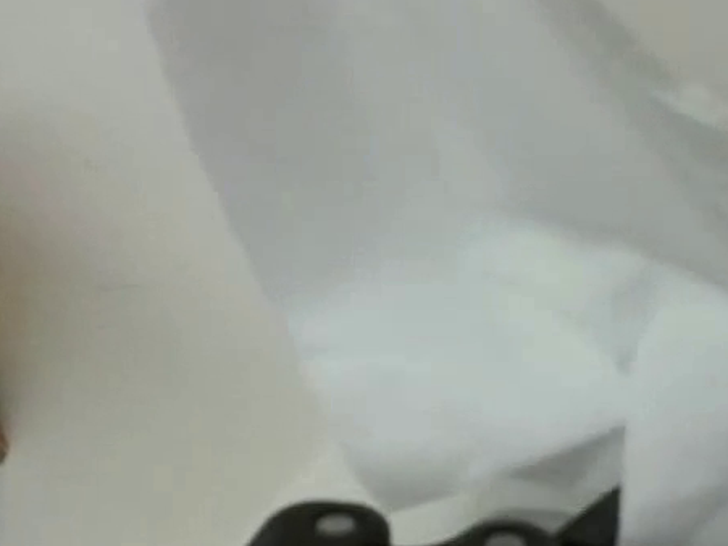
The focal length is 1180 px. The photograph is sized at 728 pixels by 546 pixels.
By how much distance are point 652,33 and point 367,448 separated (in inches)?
3.31

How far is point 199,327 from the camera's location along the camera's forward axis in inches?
7.99

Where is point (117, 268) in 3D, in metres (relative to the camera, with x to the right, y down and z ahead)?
(-0.043, 0.000, 0.214)

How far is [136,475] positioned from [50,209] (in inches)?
2.24

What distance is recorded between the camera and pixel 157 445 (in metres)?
0.20

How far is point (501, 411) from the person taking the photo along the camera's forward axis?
6.25 inches

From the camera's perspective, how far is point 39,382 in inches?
8.29

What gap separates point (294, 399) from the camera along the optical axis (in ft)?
0.63

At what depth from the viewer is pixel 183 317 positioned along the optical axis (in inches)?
8.07

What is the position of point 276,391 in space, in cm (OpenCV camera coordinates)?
(-1.4, 1.9, 19.3)

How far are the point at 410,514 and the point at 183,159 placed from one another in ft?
0.28

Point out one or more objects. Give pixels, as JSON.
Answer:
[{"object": "tissue", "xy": [418, 113]}]

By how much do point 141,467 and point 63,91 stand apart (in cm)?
8.0

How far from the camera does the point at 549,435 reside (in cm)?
15.6

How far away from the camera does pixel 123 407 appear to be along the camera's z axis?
202 millimetres

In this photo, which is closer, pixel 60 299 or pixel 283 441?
pixel 283 441
